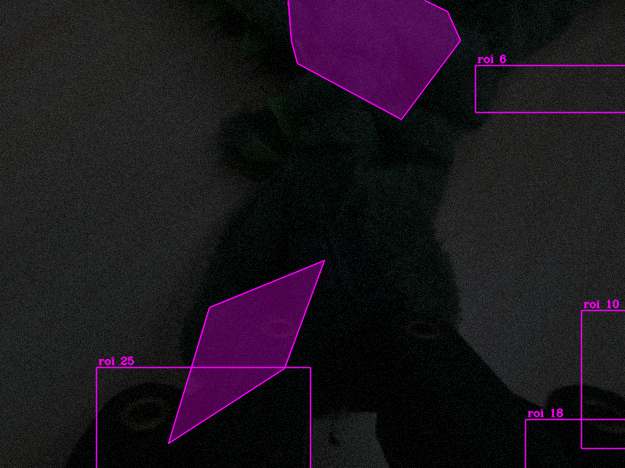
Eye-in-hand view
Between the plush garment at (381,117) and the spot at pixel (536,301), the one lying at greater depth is the spot at pixel (536,301).
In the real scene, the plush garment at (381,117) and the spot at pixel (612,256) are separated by 10.3 cm, point to point.
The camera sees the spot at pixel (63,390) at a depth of 9.0 cm.
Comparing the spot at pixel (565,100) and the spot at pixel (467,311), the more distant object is the spot at pixel (565,100).
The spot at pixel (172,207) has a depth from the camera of 11.4 cm.
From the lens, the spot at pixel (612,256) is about 14.9 cm away.
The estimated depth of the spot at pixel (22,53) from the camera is 12.0 cm.
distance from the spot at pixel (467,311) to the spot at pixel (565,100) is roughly 10.8 cm
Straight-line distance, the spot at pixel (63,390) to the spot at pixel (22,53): 9.9 cm.
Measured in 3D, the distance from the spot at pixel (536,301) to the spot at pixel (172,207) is 11.2 cm.
